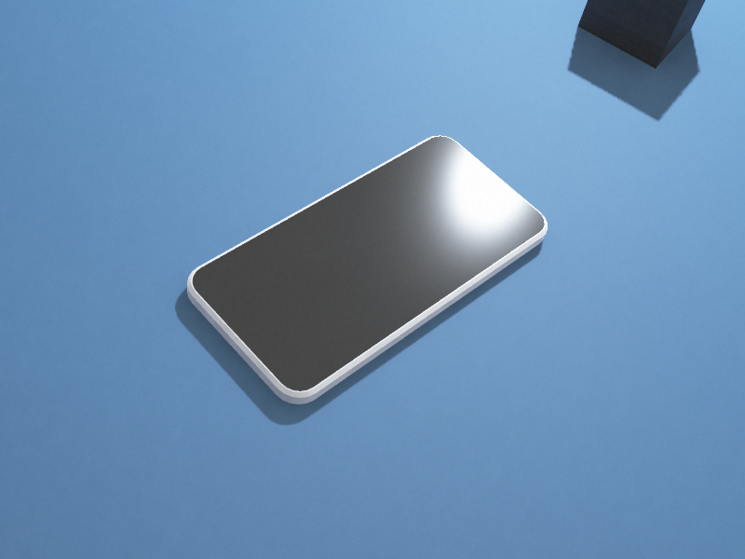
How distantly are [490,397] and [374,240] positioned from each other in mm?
85

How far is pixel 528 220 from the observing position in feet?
1.477

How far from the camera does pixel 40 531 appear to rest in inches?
13.27

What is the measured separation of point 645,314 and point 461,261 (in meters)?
0.086

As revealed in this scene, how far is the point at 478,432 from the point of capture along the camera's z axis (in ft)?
1.270

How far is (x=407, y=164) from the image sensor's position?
18.12 inches

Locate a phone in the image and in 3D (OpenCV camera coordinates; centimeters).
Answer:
(363, 266), at (-0.4, -0.5, 41.9)

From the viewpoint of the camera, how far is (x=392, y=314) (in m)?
0.406

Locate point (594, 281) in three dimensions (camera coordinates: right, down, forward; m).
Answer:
(0.100, 0.001, 0.445)

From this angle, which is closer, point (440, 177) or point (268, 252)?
point (268, 252)

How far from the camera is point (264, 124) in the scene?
18.66 inches

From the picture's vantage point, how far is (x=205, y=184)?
17.50 inches

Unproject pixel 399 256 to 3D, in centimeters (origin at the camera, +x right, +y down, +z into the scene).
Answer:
(1.1, -1.0, 42.5)

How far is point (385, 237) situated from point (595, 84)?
0.175 metres

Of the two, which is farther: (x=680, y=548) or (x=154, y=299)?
(x=154, y=299)

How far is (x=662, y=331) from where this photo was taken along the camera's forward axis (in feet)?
1.421

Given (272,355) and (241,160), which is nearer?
(272,355)

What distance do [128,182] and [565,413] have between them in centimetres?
21.5
